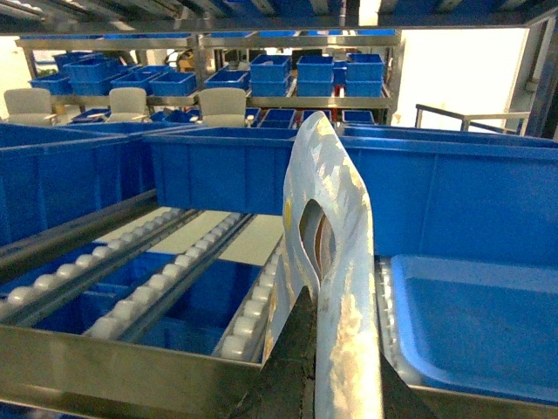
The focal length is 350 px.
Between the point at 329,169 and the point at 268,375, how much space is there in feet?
0.175

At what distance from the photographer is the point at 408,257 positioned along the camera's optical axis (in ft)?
1.621

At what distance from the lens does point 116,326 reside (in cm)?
38.3

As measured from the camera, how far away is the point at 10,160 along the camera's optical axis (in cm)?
52.5

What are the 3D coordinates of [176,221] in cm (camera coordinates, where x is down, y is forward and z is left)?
(0.8, 79.0, 24.9)

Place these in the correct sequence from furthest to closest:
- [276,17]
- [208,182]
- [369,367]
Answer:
1. [276,17]
2. [208,182]
3. [369,367]

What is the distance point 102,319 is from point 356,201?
40.0cm

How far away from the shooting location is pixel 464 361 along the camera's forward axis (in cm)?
34.2

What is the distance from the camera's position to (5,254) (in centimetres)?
50.2

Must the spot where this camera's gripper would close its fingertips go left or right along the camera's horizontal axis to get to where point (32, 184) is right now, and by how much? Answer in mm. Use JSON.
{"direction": "left", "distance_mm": 425}

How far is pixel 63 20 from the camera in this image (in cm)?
108.0

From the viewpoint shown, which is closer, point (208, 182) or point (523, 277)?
point (523, 277)

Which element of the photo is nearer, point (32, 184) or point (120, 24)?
point (32, 184)

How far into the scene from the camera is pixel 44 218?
0.601 m

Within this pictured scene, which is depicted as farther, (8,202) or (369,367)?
(8,202)

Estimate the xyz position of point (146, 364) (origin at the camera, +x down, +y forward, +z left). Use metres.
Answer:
(0.135, 0.319, 0.129)

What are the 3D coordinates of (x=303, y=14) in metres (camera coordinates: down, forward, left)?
(-0.569, 0.971, -0.048)

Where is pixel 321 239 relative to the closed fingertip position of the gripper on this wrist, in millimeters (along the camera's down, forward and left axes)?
(-16, 0, -1)

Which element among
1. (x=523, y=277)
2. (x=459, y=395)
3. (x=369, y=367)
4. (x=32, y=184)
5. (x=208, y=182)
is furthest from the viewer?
(x=208, y=182)

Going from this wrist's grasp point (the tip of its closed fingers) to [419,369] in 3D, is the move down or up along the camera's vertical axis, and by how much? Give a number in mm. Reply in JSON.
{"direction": "down", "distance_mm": 94}

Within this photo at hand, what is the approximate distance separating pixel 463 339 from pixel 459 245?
0.166 metres

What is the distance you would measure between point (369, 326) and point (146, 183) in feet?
2.950

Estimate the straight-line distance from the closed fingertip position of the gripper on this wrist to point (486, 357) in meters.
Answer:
0.332

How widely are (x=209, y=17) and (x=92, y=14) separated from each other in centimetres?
36.8

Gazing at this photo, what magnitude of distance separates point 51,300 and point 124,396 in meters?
0.230

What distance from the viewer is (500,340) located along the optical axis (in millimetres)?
369

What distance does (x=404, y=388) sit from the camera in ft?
0.215
